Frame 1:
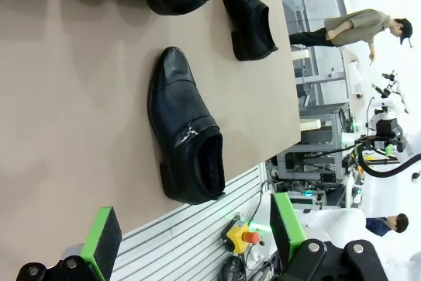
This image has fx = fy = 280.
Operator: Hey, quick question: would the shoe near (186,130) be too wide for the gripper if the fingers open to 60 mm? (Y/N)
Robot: Y.
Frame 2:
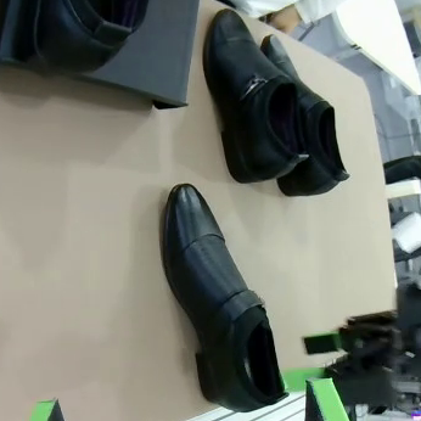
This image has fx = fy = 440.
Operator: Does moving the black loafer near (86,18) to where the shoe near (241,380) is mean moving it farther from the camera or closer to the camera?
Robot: Farther.
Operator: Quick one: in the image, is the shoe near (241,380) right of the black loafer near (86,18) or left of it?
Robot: Right.
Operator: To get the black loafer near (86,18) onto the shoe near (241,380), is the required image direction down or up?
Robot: Down.
